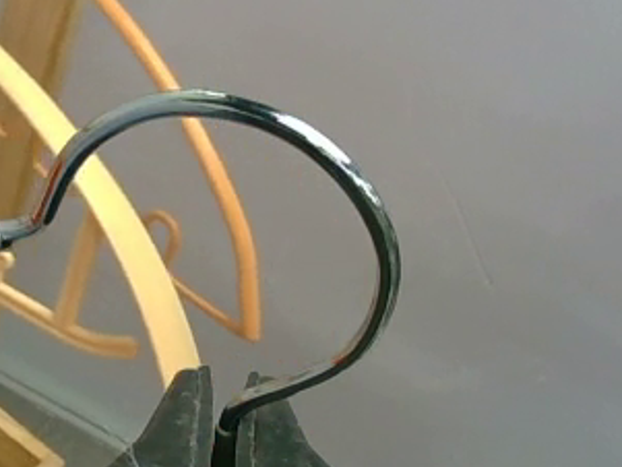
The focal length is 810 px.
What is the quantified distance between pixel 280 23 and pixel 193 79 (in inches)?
3.33

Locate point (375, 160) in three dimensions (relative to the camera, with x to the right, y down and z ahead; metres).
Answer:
(0.047, -0.055, 0.629)

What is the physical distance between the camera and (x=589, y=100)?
571mm

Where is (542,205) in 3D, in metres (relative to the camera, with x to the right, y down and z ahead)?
(0.167, -0.019, 0.611)

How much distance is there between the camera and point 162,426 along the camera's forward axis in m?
0.110

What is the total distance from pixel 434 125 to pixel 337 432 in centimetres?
31.2

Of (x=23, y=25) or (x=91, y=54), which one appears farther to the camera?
(x=91, y=54)

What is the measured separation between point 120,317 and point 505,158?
0.382m

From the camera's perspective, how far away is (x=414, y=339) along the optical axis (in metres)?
0.690

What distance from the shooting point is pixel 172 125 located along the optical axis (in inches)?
25.92

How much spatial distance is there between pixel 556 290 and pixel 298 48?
0.268 meters

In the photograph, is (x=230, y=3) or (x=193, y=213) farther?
(x=193, y=213)

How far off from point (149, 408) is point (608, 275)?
0.442 metres

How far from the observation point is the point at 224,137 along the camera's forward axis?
65.2 cm

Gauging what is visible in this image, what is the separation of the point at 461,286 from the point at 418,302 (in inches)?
1.54

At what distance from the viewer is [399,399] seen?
722 mm

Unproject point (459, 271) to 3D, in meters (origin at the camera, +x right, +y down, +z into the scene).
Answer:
(0.116, 0.031, 0.652)

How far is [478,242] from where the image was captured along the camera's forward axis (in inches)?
25.10

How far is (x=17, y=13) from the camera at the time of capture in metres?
0.466

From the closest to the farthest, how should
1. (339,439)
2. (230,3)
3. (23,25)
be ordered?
1. (23,25)
2. (230,3)
3. (339,439)

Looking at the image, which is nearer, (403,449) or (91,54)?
(91,54)

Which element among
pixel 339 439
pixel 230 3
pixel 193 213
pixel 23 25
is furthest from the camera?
pixel 339 439

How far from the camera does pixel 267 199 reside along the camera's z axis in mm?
667
